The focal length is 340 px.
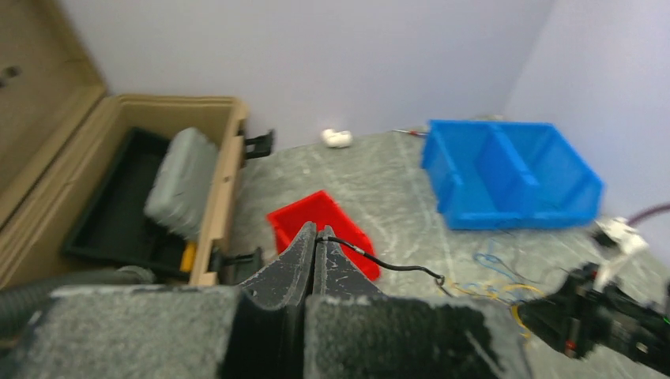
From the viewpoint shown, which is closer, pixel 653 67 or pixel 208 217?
pixel 208 217

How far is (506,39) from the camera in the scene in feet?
2.729

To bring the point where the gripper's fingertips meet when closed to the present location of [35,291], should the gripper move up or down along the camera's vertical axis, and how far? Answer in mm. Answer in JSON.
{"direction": "down", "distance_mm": 82}

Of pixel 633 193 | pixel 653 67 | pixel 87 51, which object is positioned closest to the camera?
pixel 87 51

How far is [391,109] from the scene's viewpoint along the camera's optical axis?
865 millimetres

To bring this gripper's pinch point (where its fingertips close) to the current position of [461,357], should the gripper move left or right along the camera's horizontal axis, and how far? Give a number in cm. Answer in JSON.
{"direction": "right", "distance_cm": 1.7}

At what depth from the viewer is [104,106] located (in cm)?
59.2

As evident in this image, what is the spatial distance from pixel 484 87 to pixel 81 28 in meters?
0.898

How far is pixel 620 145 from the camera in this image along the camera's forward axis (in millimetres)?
734

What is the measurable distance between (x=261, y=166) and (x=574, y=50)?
2.533ft

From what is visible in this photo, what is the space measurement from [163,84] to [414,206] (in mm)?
553

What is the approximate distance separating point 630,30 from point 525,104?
27.9 centimetres

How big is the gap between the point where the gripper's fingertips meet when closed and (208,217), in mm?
337

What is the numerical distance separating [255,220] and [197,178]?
0.149 metres

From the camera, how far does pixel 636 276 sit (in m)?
0.646

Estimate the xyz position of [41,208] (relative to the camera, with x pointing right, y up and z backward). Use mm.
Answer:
(-379, -21, -437)

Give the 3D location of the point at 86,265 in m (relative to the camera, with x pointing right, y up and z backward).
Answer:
(-0.353, -0.106, -0.481)

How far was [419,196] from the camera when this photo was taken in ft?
2.460

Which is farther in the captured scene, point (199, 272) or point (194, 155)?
point (194, 155)

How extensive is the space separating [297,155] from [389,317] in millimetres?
791

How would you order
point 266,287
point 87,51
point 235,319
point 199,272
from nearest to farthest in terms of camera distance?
point 235,319, point 266,287, point 199,272, point 87,51

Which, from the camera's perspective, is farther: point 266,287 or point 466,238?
point 466,238

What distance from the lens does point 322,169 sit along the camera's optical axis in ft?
2.574

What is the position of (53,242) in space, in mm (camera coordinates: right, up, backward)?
(-368, -66, -442)

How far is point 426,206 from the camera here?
72.9 cm

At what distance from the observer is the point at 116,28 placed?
1.824ft

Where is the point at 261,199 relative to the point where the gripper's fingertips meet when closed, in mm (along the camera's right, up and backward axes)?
(-145, 2, -558)
